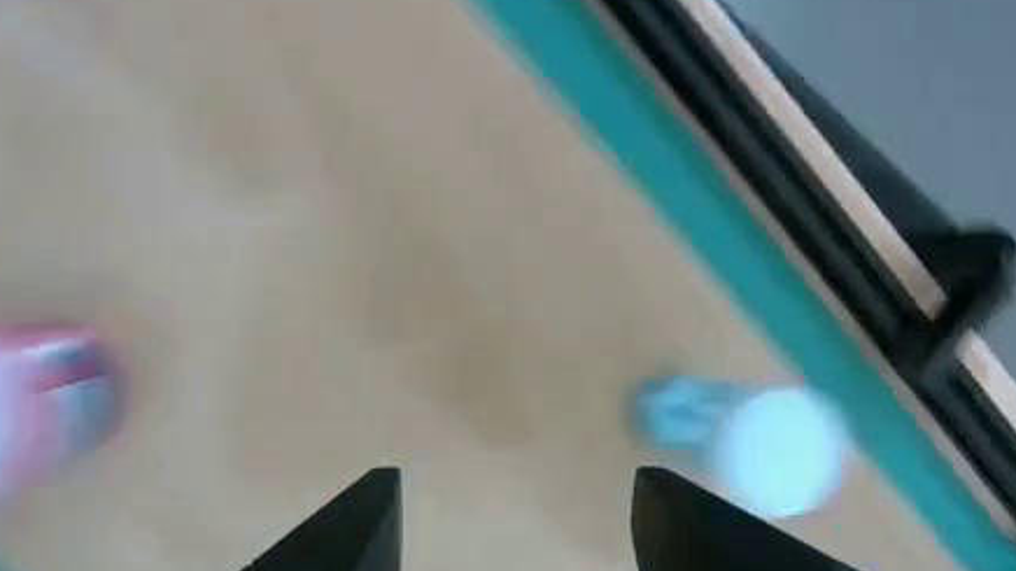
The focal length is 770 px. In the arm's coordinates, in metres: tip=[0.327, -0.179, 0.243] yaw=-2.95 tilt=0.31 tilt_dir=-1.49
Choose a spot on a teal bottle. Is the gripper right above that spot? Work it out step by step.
Teal bottle: at (746, 441)
Going straight down, the gripper lands at: (488, 431)
Gap right in the image ≈ 0.049 m
Gap up in the image ≈ 0.005 m
Image right, in the arm's axes = (cos(yaw), sin(yaw)) = (cos(-2.95), sin(-2.95)) = (-0.982, -0.190)
Image up, in the arm's axes = (-sin(yaw), cos(yaw)) = (0.190, -0.982)
Move = gap right * image right + gap up * image up = 0.049 * (-0.982, -0.190) + 0.005 * (0.190, -0.982) = (-0.047, -0.014) m
Goal = tip + move = (0.327, -0.179) + (-0.047, -0.014) = (0.280, -0.193) m
Length of the move = sqrt((-0.047)^2 + (-0.014)^2) = 0.049 m
Lined up (within 0.02 m)? 0.049 >= 0.02, so no
